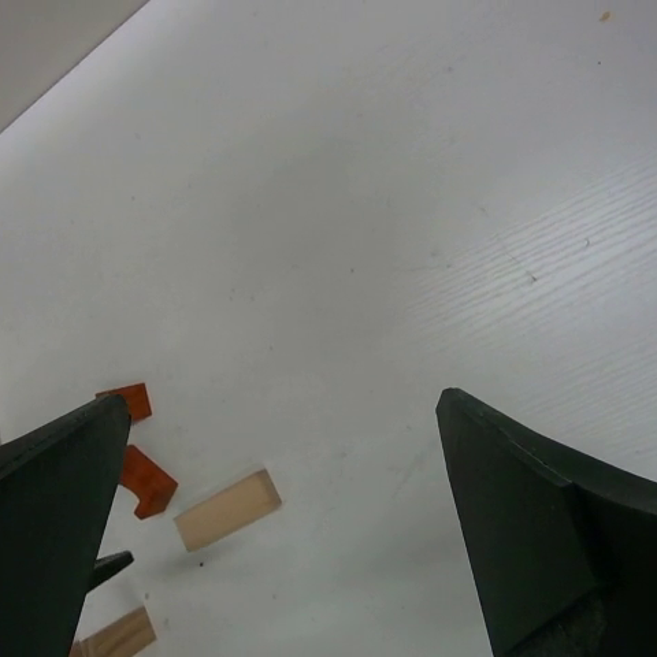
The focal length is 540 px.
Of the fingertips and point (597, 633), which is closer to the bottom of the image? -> Point (597, 633) is closer to the bottom edge than the fingertips.
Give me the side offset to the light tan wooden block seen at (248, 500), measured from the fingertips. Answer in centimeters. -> 3.4 cm to the left, more or less.
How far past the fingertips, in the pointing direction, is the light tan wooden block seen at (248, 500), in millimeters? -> 83 mm ahead.
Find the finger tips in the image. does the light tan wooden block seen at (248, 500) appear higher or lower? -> In the image, the light tan wooden block seen at (248, 500) appears lower than the finger tips.
